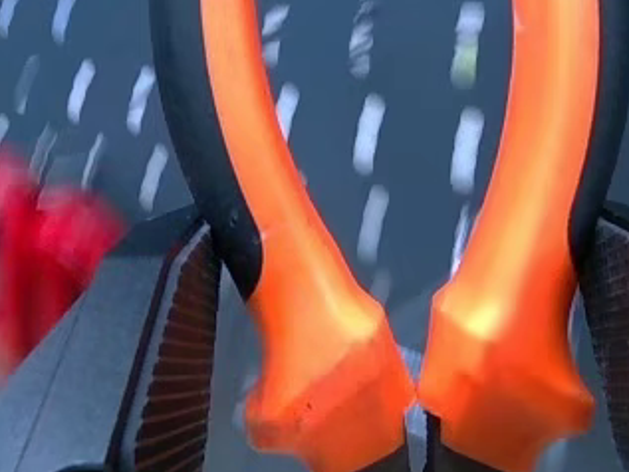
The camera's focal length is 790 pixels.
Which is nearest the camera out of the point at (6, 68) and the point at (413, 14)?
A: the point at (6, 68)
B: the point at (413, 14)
B
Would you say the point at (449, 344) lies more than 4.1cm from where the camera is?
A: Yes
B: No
A
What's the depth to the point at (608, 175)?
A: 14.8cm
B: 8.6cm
B
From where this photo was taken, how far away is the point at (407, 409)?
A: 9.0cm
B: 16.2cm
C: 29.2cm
A
